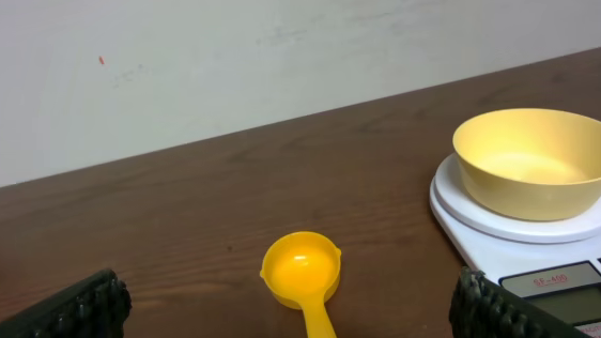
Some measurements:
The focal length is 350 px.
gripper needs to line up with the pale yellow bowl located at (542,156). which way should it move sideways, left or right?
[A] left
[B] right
B
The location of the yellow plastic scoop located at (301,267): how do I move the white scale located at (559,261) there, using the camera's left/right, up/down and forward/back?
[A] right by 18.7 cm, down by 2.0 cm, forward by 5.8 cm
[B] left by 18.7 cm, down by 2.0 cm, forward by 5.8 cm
B
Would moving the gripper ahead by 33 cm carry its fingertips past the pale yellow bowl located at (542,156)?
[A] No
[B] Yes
B
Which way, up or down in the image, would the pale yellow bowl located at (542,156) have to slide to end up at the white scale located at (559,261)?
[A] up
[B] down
B
